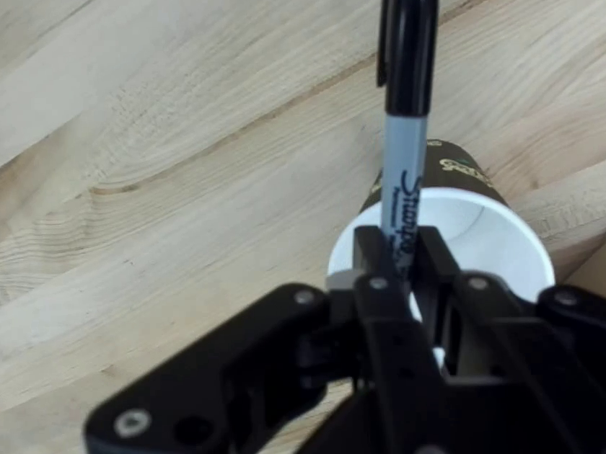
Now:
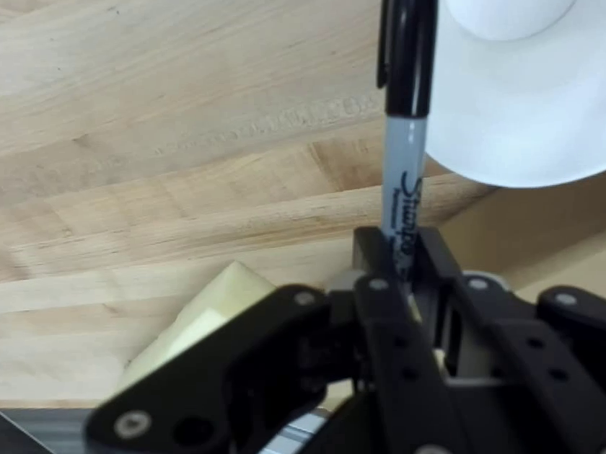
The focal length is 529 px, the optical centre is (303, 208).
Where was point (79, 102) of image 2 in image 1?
[105, 338]
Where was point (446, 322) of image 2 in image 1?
on the gripper
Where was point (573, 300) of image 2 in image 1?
on the gripper
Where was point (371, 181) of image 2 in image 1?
hidden
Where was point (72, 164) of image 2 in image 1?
[101, 393]
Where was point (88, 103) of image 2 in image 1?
[112, 337]
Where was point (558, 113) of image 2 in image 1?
hidden
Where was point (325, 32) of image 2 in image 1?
[297, 254]
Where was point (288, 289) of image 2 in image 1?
on the gripper
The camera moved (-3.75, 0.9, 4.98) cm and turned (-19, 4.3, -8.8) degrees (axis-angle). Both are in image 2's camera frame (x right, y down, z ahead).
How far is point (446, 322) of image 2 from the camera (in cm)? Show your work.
In image 1: it moves with the camera, so can't triangulate
Depth by eye ≈ 13.9 cm
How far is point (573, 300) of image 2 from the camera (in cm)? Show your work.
In image 1: it moves with the camera, so can't triangulate
Depth by eye ≈ 11.9 cm
